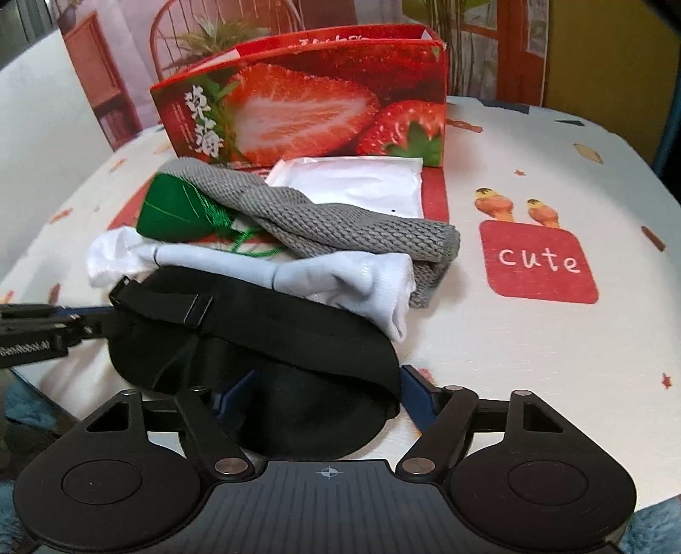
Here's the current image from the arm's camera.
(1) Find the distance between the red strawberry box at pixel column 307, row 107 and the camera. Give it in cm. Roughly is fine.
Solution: Roughly 26 cm.
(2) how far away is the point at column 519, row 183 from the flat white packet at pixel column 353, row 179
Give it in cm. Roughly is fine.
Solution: approx 17 cm
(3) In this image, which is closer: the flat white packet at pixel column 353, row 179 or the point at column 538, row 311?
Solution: The point at column 538, row 311 is closer.
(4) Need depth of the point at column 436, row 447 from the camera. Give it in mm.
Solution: That's 63 mm.
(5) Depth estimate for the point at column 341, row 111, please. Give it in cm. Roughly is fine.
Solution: Roughly 26 cm from the viewpoint.
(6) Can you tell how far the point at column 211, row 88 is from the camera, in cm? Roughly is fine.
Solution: 26 cm, roughly.
